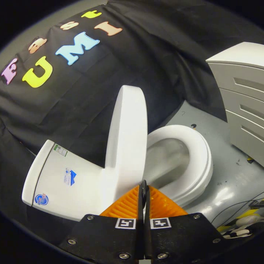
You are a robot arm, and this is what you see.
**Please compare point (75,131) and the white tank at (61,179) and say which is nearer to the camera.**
Pretty sure it's the white tank at (61,179).

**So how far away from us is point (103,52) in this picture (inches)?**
Looks like 33.2 in.

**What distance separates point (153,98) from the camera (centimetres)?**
It's 110.6 cm away.

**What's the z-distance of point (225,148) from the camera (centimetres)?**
58.2 cm, roughly.

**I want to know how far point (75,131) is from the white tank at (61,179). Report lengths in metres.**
About 0.722 m apart.

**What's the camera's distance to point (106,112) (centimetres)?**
It's roughly 104.0 cm from the lens.

